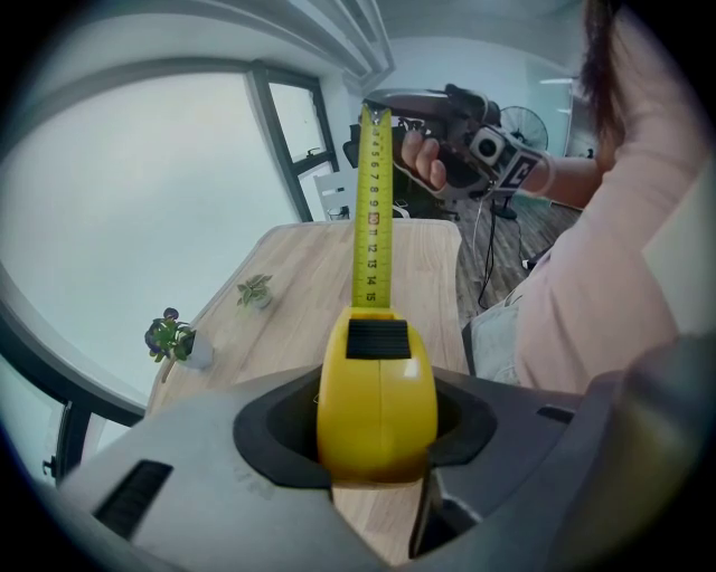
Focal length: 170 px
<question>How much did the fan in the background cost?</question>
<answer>The photo can't show that.</answer>
<question>I'd like to know the distance between the spot at column 349, row 155 and the yellow steel tape at column 370, row 212. In inches, please. Round it.</question>
<answer>approx 62 inches</answer>
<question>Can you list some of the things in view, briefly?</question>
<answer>Table, potted plants, tape measure, chair, fan, windows, person</answer>
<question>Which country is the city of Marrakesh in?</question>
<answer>Morocco</answer>
<question>Need depth of the yellow steel tape at column 370, row 212 from the camera. In inches, please. Round it.</question>
<answer>Estimated at 5 inches.</answer>
<question>Tell me: the spot at column 423, row 390 or the spot at column 311, row 205, which is nearer the camera?</question>
<answer>The spot at column 423, row 390 is closer.</answer>
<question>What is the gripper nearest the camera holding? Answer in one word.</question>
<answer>Tape-measure</answer>
<question>Does the camera see the spot at column 349, row 155 from a shorter distance than the spot at column 347, row 164? (yes/no)</question>
<answer>Yes</answer>
